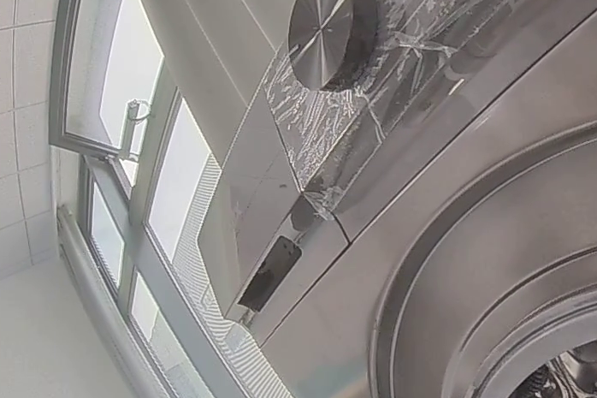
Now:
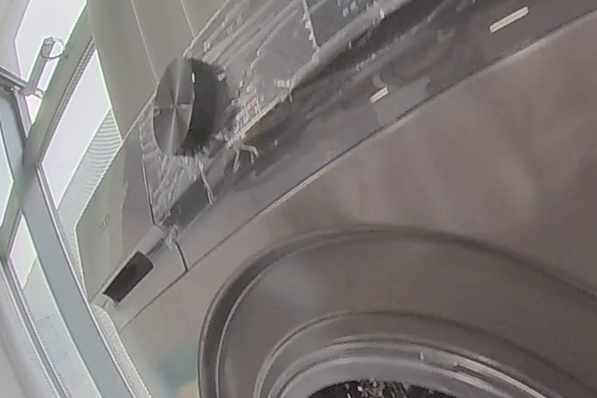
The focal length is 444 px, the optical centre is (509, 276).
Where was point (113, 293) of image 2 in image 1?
[251, 300]
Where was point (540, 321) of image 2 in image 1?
out of view
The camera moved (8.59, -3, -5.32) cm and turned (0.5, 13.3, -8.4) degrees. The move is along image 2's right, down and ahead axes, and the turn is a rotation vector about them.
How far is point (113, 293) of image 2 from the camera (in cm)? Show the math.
Same point in image 1: (251, 300)
Lens distortion: too large to triangulate
Depth by eye ≈ 32.7 cm
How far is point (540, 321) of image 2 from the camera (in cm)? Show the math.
Same point in image 1: out of view, so can't triangulate
Depth by eye ≈ 20.8 cm
